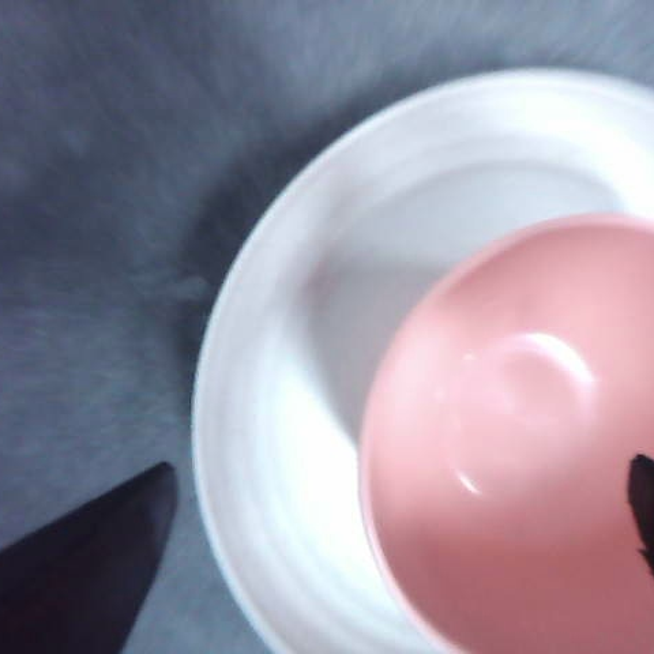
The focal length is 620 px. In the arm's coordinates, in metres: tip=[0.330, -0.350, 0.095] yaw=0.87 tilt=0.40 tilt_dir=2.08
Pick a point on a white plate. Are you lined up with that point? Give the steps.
White plate: pixel (481, 157)
Going straight down, the gripper lands at: (387, 441)
Gap right in the picture ≈ 0.033 m
Gap up in the picture ≈ 0.083 m
Picture right, in the arm's axes = (cos(yaw), sin(yaw)) = (cos(0.87), sin(0.87)) = (0.645, 0.764)
Picture up, in the arm's axes = (-sin(yaw), cos(yaw)) = (-0.764, 0.645)
Move = gap right × picture right + gap up × picture up = 0.033 × (0.645, 0.764) + 0.083 × (-0.764, 0.645) = (-0.042, 0.079) m
Target = tip + move = (0.330, -0.350) + (-0.042, 0.079) = (0.288, -0.271) m
Distance to move = √((-0.042)² + 0.079²) = 0.089 m
Lined up (within 0.02 m)? 0.089 ≥ 0.02, so no
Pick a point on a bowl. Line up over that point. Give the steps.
Bowl: pixel (600, 339)
Going straight down, the gripper lands at: (387, 441)
Gap right in the picture ≈ 0.073 m
Gap up in the picture ≈ 0.026 m
Picture right, in the arm's axes = (cos(yaw), sin(yaw)) = (cos(0.87), sin(0.87)) = (0.645, 0.764)
Picture up, in the arm's axes = (-sin(yaw), cos(yaw)) = (-0.764, 0.645)
Move = gap right × picture right + gap up × picture up = 0.073 × (0.645, 0.764) + 0.026 × (-0.764, 0.645) = (0.027, 0.073) m
Target = tip + move = (0.330, -0.350) + (0.027, 0.073) = (0.357, -0.277) m
Distance to move = √(0.027² + 0.073²) = 0.078 m
Lined up already (within 0.02 m)? 0.078 ≥ 0.02, so no
